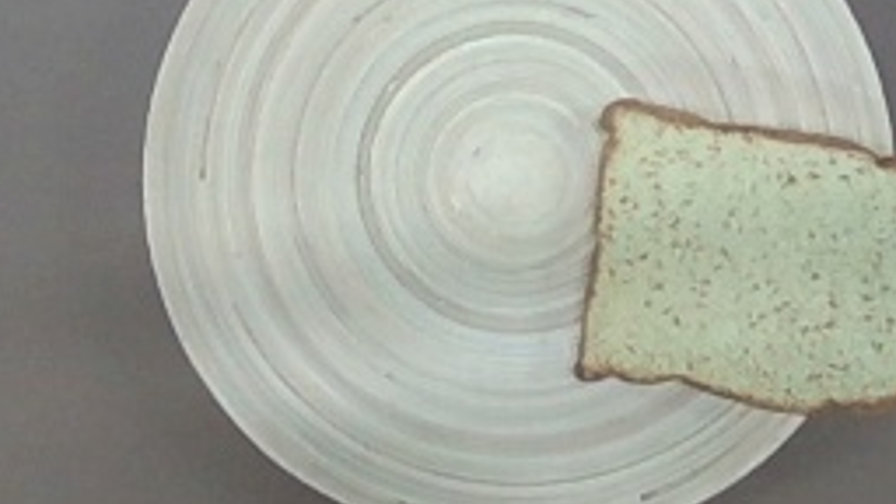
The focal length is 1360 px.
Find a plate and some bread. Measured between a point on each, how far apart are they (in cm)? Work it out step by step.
Plate: at (407, 47), depth ≈ 55.9 cm
Bread: at (771, 267), depth ≈ 53.1 cm
Difference in the image plane ≈ 16.9 cm
Depth difference = 55.9 - 53.1 = 2.8 cm
Straight-line distance = sqrt(difference in the image plane^2 + depth difference^2) = sqrt(16.9^2 + 2.8^2) = 17.1 cm
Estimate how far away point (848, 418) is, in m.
0.591
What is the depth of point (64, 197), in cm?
58.2
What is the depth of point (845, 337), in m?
0.524
